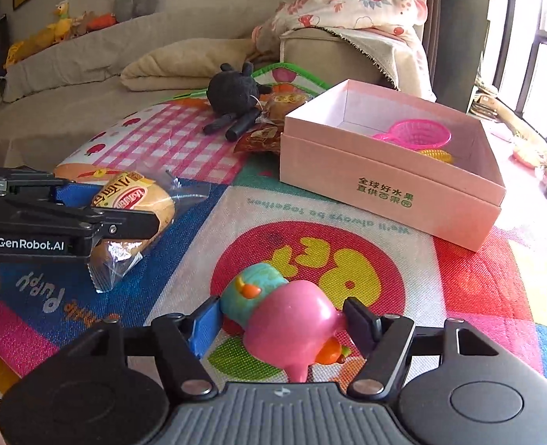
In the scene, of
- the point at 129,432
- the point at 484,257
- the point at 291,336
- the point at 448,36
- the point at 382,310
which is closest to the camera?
the point at 129,432

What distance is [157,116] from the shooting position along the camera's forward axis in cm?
41.2

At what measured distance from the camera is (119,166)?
1.019 ft

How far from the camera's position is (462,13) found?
0.636 m

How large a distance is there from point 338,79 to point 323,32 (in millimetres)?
99

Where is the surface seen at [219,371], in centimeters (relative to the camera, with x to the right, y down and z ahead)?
(-3.0, 8.1, 14.3)

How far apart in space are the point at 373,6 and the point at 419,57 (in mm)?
140

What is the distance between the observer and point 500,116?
2.327 m

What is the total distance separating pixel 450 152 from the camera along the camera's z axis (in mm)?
341

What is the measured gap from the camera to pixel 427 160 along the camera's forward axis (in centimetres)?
19.5

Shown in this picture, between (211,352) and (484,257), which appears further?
(484,257)

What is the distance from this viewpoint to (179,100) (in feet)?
1.532

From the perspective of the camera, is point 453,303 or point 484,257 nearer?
point 453,303

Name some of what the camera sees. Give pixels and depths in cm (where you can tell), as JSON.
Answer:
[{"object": "open pink box", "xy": [387, 188], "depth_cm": 22.5}, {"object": "yellow toy", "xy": [436, 155]}, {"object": "pink strainer", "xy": [418, 134], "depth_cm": 33.3}, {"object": "colourful play mat", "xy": [473, 282], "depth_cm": 18.7}]

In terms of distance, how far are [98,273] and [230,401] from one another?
0.156 metres

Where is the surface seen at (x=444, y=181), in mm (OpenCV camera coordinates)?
(132, -33, 197)

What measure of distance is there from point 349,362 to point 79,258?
5.91 inches

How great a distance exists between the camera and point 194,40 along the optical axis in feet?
2.650
